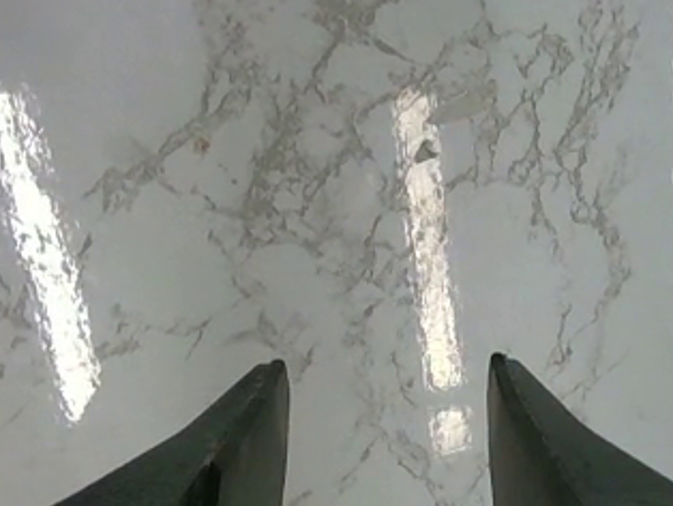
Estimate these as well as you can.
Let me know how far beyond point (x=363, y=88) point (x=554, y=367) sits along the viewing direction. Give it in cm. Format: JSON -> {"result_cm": 4.2}
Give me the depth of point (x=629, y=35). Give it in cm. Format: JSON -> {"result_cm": 28.8}
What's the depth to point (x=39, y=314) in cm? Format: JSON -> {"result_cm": 27.5}
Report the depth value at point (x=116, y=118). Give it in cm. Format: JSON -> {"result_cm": 26.4}
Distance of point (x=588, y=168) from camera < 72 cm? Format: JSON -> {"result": true}
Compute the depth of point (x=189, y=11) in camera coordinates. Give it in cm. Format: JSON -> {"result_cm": 26.0}
